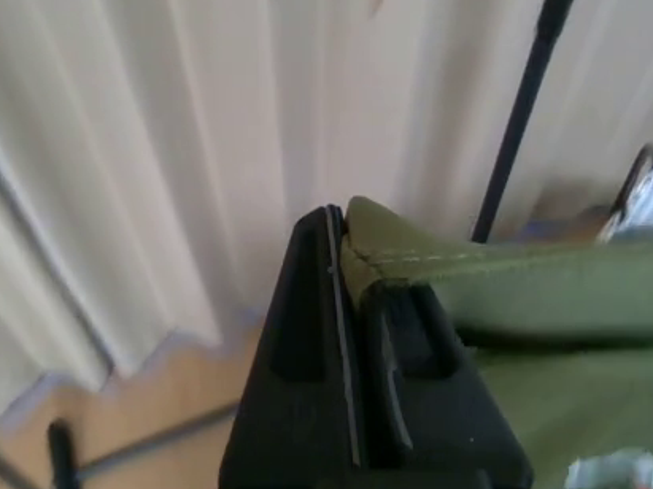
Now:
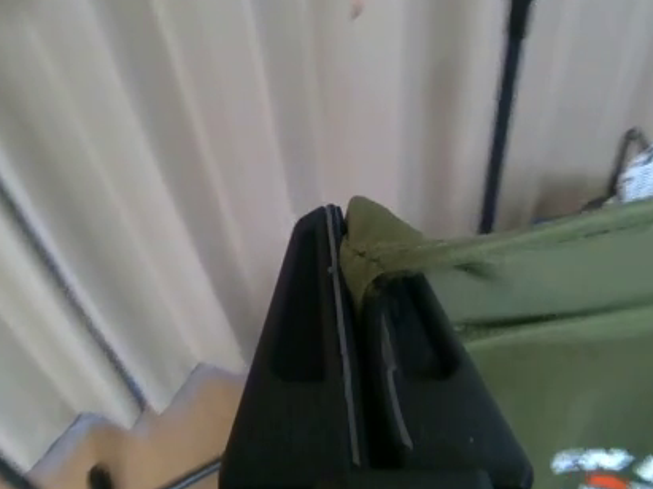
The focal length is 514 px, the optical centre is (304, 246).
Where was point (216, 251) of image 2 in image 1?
[202, 223]
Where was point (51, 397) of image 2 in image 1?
[17, 352]
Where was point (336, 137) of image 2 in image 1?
[340, 117]
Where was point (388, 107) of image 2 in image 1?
[399, 92]
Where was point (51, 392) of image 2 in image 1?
[18, 348]
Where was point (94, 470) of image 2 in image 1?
[54, 427]
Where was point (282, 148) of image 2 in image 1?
[282, 124]
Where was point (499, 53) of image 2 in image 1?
[523, 48]
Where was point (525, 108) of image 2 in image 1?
[540, 109]
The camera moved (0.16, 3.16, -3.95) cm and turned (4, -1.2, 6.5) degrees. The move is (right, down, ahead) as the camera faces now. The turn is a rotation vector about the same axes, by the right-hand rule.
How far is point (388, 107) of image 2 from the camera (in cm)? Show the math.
In image 1: (399, 92)
Lens distortion: small
Without the rotation = (399, 92) rotated by (-4, 1.2, -6.5) degrees = (392, 120)
Disparity in y = 120 - 107 = 13 px
Pixels from centre = 120 - 246 = -126 px
Depth = (focal length × move down - pixels from centre × move ahead) / disparity = (514 × 3.16 - (-126) × (-3.95)) / 13 = (1624.24 - 497.7) / 13 = 1126.54 / 13 = 86.7 cm
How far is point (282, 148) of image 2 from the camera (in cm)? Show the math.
In image 1: (282, 124)
Lens distortion: small
Without the rotation = (282, 124) rotated by (-4, 1.2, -6.5) degrees = (282, 164)
Disparity in y = 164 - 148 = 16 px
Pixels from centre = 164 - 246 = -82 px
Depth = (focal length × move down - pixels from centre × move ahead) / disparity = (514 × 3.16 - (-82) × (-3.95)) / 16 = (1624.24 - 323.9) / 16 = 1300.34 / 16 = 81.3 cm
